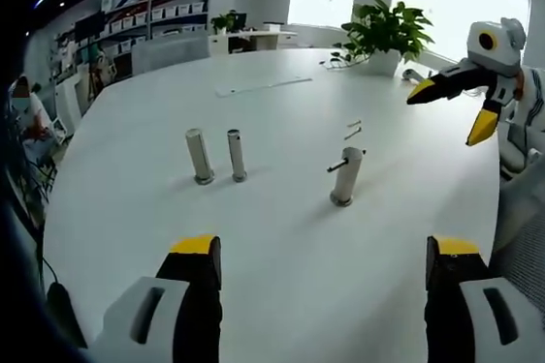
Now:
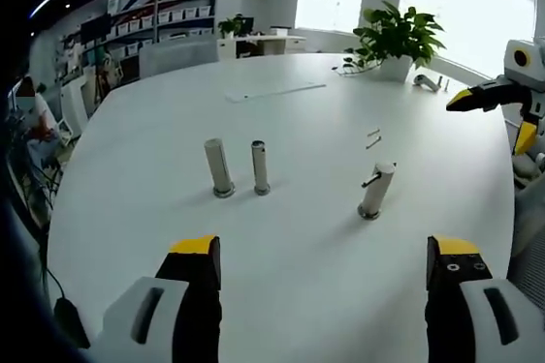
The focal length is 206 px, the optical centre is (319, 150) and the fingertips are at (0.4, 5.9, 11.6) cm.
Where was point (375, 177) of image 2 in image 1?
[342, 163]
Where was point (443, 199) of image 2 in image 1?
[421, 188]
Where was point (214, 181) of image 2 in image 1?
[195, 169]
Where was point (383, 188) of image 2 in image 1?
[353, 174]
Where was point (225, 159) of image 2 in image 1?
[204, 148]
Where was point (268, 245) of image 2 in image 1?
[242, 229]
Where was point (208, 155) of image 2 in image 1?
[188, 144]
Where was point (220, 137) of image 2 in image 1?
[200, 127]
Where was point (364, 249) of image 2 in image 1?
[334, 234]
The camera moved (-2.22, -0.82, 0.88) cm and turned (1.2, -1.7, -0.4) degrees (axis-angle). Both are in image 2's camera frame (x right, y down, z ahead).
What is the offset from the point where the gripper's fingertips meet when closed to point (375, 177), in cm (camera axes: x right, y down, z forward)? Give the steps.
In image 1: (342, 163)
Lens distortion: small
Without the rotation = (342, 163) rotated by (-1.2, 1.7, 0.4) degrees = (348, 168)
Parallax in x = 348 - 375 = -27 px
Pixels from centre = 348 - 319 = 29 px
Depth = (focal length * move right - pixels from centre * move ahead) / parallax = (206 * (-2.22) - 29 * 0.88) / (-27) = (-457.32 - 25.52) / (-27) = -482.84 / (-27) = 17.9 cm
Right of the camera ~ 5.0 cm
Down from the camera ~ 2.5 cm
Offset = (right, down, depth) - fingertips = (5.0, 2.5, 17.9) - (0.4, 5.9, 11.6) = (4.6, -3.4, 6.3) cm
Between the fingers? no
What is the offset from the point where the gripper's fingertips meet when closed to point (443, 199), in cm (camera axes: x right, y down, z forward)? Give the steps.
In image 1: (421, 188)
Lens distortion: too large to triangulate
Depth ~ 24.1 cm
Right of the camera ~ 17.1 cm
Down from the camera ~ 6.9 cm
Offset = (right, down, depth) - fingertips = (17.1, 6.9, 24.1) - (0.4, 5.9, 11.6) = (16.7, 1.0, 12.5) cm
Between the fingers? no
